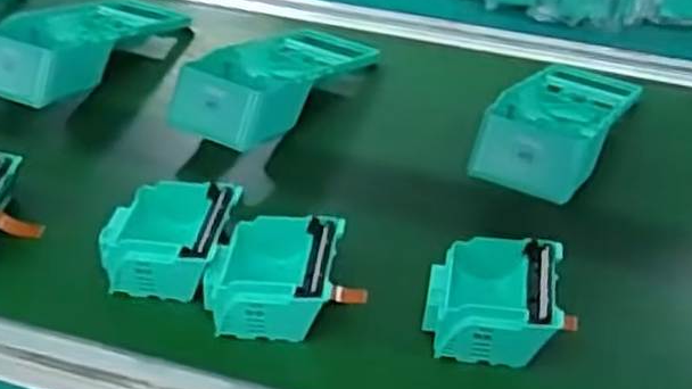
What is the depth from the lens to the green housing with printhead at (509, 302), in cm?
53.2
